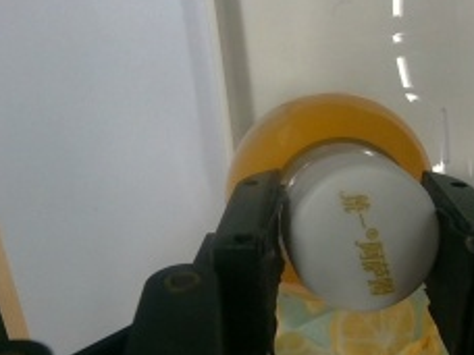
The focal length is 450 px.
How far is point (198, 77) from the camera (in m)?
0.269
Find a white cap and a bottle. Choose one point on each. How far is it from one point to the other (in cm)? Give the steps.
White cap: pixel (362, 239), depth ≈ 9.0 cm
Bottle: pixel (371, 179), depth ≈ 8.9 cm
Gap across the image ≈ 1.2 cm
Depth gap = 9.0 - 8.9 = 0.1 cm
Total distance = sqrt(gap across the image^2 + depth gap^2) = sqrt(1.2^2 + 0.1^2) = 1.2 cm
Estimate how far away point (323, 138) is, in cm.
12.9
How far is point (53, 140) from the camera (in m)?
0.265
